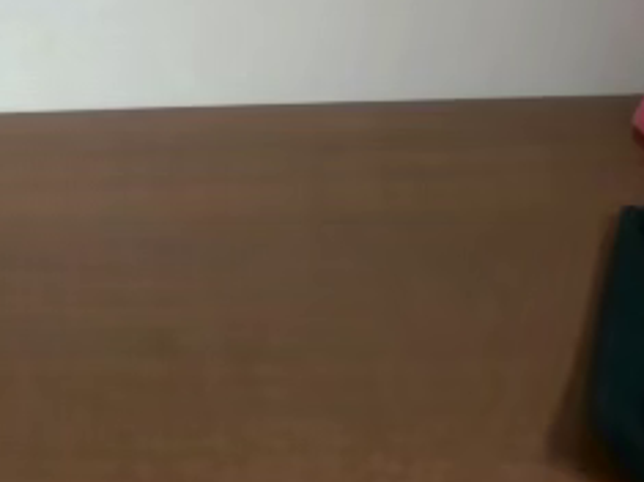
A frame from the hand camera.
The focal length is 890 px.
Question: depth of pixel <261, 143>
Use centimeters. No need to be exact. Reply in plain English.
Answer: About 57 centimetres.

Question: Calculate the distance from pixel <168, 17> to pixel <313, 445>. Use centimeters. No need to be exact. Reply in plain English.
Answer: It's about 34 centimetres.

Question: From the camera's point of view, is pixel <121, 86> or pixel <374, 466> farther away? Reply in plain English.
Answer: My answer is pixel <121, 86>.

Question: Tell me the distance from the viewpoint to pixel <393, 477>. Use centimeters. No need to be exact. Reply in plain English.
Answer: Roughly 34 centimetres from the viewpoint.

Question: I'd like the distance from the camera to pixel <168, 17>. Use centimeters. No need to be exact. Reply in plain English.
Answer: Looks like 59 centimetres.

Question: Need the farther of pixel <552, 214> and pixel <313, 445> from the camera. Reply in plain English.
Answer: Pixel <552, 214> is further.

